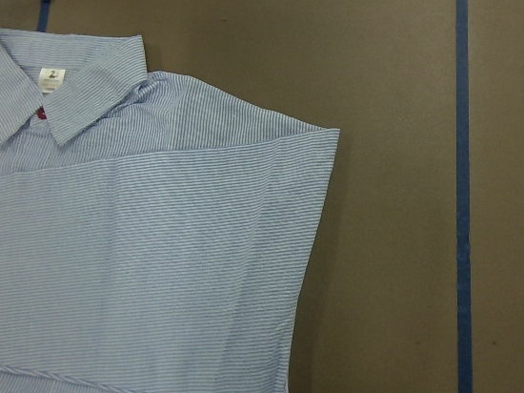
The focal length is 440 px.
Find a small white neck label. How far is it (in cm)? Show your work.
Pixel: (50, 76)
Edges: (50, 93), (52, 69)
Size in the image = √((52 − 50)² + (93 − 69)²) = 24 px
Physical size ≈ 2.3 cm
Depth = focal length × physical size ÷ size in the image = 440 × 2.3 ÷ 24 = 42.2 cm
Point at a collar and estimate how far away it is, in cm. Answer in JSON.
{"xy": [110, 66], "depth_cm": 39.7}
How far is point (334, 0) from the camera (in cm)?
40.5
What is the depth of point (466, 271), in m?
0.33
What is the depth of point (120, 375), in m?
0.34
